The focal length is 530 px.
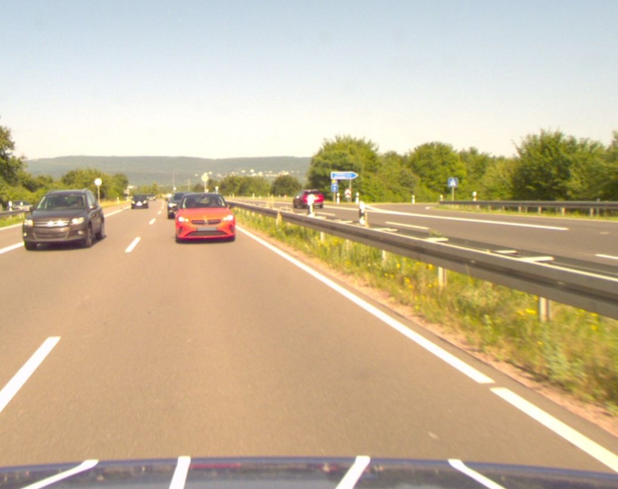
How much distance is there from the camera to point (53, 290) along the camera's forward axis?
27.7 feet

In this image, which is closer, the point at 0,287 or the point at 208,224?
the point at 0,287

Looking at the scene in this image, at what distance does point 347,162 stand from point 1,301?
6027 centimetres

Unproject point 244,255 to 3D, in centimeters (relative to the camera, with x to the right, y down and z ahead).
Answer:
(-166, 26, 1233)

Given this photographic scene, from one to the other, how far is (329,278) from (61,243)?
24.8 feet

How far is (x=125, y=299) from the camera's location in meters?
7.73

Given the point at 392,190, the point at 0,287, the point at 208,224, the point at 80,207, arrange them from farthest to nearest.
the point at 392,190 → the point at 208,224 → the point at 80,207 → the point at 0,287

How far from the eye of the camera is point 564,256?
45.3ft

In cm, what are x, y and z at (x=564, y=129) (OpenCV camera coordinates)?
(1572, -770, 3876)

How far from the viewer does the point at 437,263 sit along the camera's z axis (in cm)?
693

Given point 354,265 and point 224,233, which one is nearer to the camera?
point 354,265

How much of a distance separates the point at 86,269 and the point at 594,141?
37.9 m

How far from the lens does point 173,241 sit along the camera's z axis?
1637 cm

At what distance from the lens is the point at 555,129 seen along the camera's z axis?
41.6 meters

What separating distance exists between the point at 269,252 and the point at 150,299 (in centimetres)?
534

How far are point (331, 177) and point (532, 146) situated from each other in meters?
30.2

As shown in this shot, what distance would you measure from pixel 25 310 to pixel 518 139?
4106 cm

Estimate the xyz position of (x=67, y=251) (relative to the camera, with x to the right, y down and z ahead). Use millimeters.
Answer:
(-6883, 254, 13813)

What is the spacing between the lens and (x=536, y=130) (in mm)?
41729

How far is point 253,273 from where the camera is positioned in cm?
1009

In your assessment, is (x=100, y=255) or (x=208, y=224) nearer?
(x=100, y=255)

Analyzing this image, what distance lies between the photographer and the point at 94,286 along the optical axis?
29.0 ft

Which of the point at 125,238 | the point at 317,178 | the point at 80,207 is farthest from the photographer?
the point at 317,178
